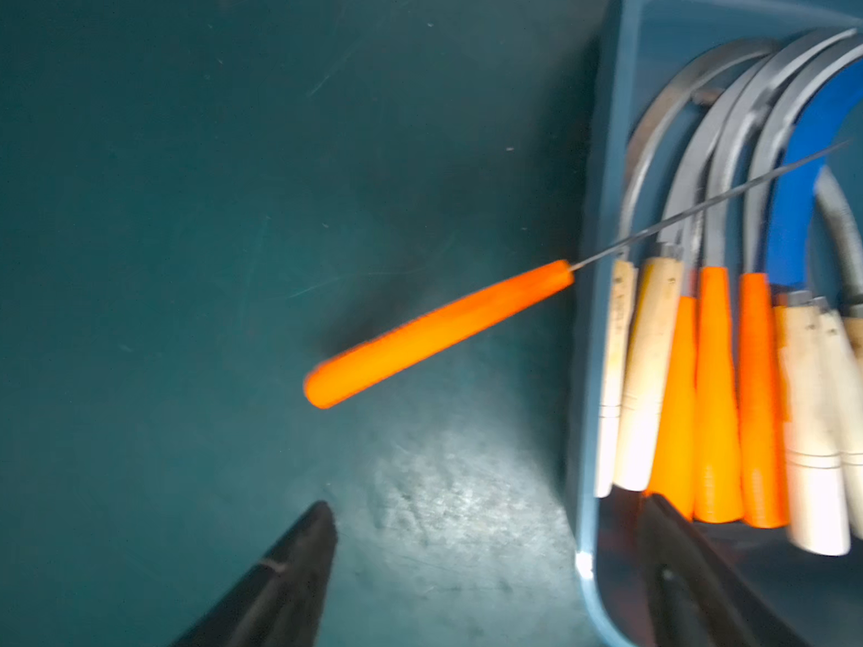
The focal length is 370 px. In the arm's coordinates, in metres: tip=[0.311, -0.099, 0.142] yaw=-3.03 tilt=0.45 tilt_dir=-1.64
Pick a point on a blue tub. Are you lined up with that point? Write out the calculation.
Blue tub: pixel (589, 400)
Spot straight below the gripper: (456, 404)
Offset right in the picture ≈ 0.054 m
Offset up in the picture ≈ 0.017 m
Picture right, in the arm's axes = (cos(yaw), sin(yaw)) = (cos(-3.03), sin(-3.03)) = (-0.994, -0.111)
Picture up, in the arm's axes = (-sin(yaw), cos(yaw)) = (0.111, -0.994)
Move = offset right × picture right + offset up × picture up = 0.054 × (-0.994, -0.111) + 0.017 × (0.111, -0.994) = (-0.052, -0.023) m
Goal = tip + move = (0.311, -0.099) + (-0.052, -0.023) = (0.259, -0.122) m
Length of the move = √((-0.052)² + (-0.023)²) = 0.057 m
Lined up (within 0.02 m)? 0.057 ≥ 0.02, so no
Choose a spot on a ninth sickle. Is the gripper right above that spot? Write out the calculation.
Ninth sickle: pixel (437, 335)
Spot straight below the gripper: (456, 404)
Offset right in the picture ≈ -0.010 m
Offset up in the picture ≈ 0.044 m
Picture right, in the arm's axes = (cos(yaw), sin(yaw)) = (cos(-3.03), sin(-3.03)) = (-0.994, -0.111)
Picture up, in the arm's axes = (-sin(yaw), cos(yaw)) = (0.111, -0.994)
Move = offset right × picture right + offset up × picture up = -0.010 × (-0.994, -0.111) + 0.044 × (0.111, -0.994) = (0.015, -0.043) m
Goal = tip + move = (0.311, -0.099) + (0.015, -0.043) = (0.326, -0.142) m
Length of the move = √(0.015² + (-0.043)²) = 0.046 m
Lined up (within 0.02 m)? 0.046 ≥ 0.02, so no
